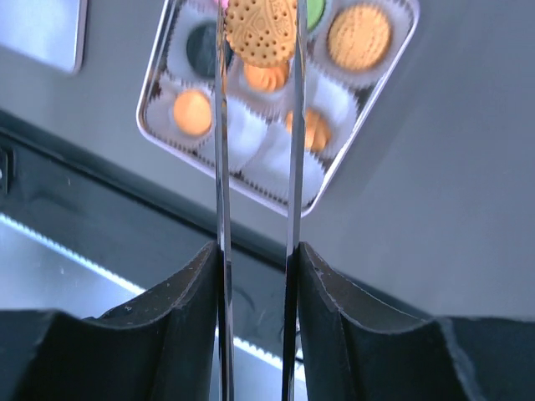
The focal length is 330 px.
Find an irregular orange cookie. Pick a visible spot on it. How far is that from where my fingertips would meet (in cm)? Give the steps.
Where the fingertips would meet: at (259, 247), depth ≈ 14.9 cm
Irregular orange cookie: at (361, 31), depth ≈ 25.6 cm
Ahead = object depth - fingertip depth = 25.6 - 14.9 = 10.7 cm
Right of the fingertips ≈ 7.8 cm
Down from the fingertips ≈ -15.6 cm
Total distance = √(ahead² + right² + down²) = √(10.7² + 7.8² + (-15.6)²) = 20.5 cm
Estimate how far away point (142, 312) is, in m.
0.071
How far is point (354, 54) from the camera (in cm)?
26.3
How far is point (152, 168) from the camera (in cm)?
37.6
